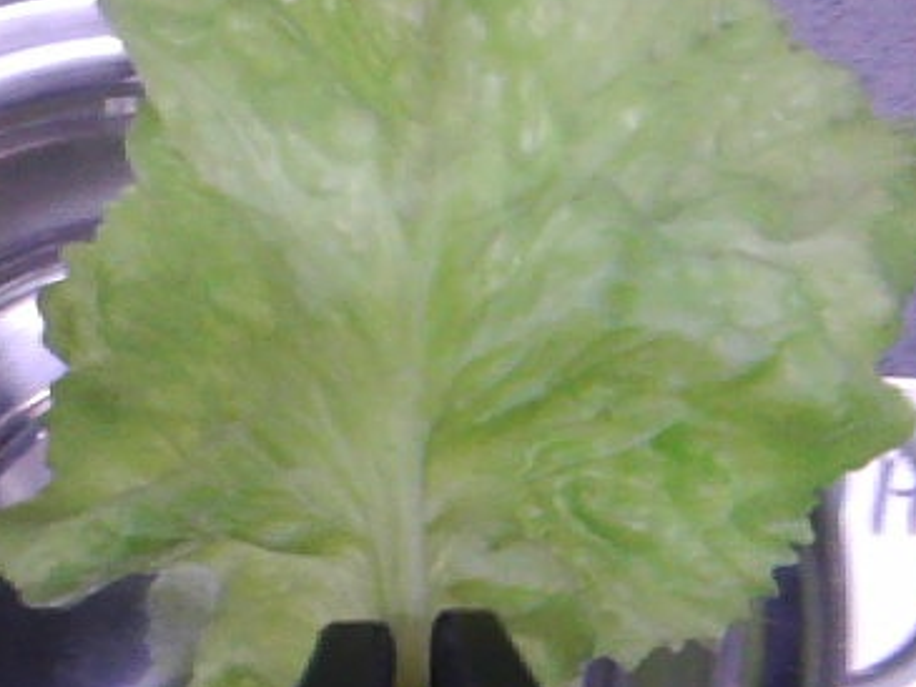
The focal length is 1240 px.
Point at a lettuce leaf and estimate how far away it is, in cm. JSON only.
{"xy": [458, 314], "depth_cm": 14.7}
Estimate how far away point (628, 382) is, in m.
0.152
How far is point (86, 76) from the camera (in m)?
0.258
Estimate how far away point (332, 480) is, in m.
0.145
